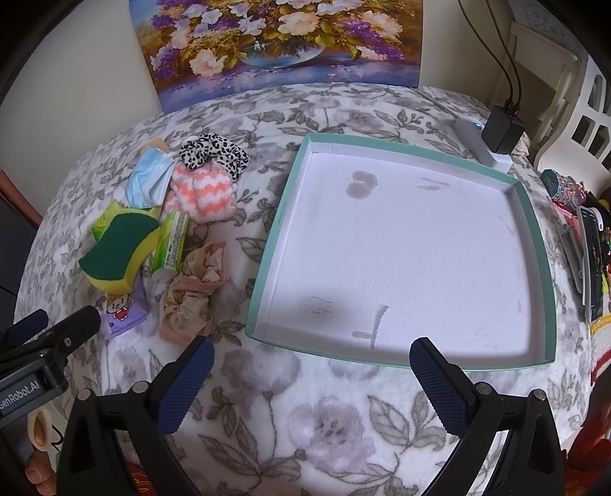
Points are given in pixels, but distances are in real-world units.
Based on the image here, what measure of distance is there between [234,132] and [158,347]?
0.311 m

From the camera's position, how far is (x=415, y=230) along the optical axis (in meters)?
0.211

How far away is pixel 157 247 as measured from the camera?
194 millimetres

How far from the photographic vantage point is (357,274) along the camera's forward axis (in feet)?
0.653

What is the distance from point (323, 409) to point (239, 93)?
55.1 centimetres

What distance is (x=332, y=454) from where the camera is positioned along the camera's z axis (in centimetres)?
14.0

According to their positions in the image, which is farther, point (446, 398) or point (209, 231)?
point (209, 231)

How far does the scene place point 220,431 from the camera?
0.502 ft

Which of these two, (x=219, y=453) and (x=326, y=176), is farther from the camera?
(x=326, y=176)

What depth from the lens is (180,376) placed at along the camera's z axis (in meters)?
0.072

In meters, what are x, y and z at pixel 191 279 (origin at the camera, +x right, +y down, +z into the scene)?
(-0.101, 0.010, 0.184)

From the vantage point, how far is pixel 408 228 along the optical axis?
0.213 meters

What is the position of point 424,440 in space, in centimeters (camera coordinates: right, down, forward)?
(9.3, 14.0, 13.6)

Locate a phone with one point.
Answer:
[592,252]

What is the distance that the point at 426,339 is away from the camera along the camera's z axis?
9.6 cm

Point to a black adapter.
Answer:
[495, 134]

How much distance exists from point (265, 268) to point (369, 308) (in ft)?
0.296

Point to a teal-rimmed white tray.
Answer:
(278, 229)

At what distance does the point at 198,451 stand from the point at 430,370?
202mm

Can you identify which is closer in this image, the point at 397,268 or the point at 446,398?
the point at 446,398
